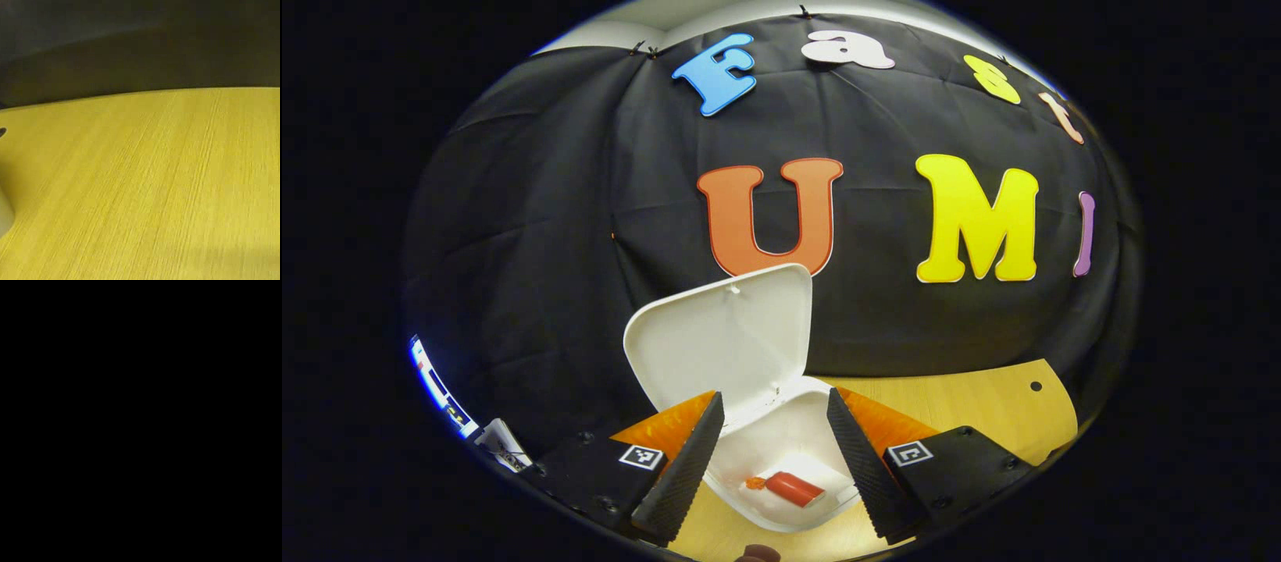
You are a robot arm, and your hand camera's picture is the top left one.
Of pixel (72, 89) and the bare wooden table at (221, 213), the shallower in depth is the bare wooden table at (221, 213).
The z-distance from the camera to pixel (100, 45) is 22.7 inches.
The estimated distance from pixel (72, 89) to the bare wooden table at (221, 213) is 19.3 inches.
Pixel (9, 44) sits 23.8 inches from the camera.
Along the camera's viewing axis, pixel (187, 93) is 23.8 inches out.
